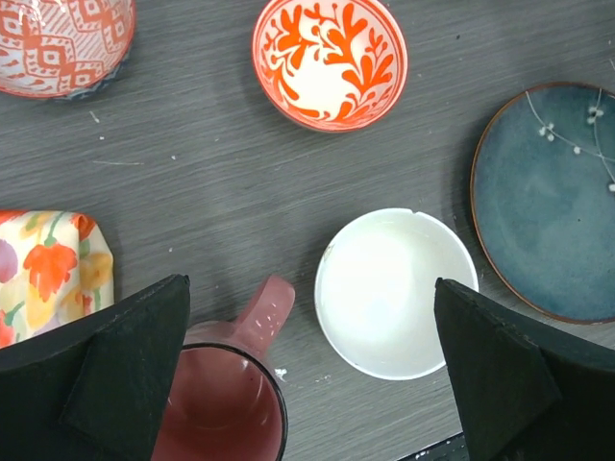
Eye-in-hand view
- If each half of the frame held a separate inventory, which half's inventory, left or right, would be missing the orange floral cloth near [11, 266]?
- right
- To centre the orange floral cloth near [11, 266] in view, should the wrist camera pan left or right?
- left
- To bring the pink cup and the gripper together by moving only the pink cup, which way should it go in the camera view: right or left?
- right
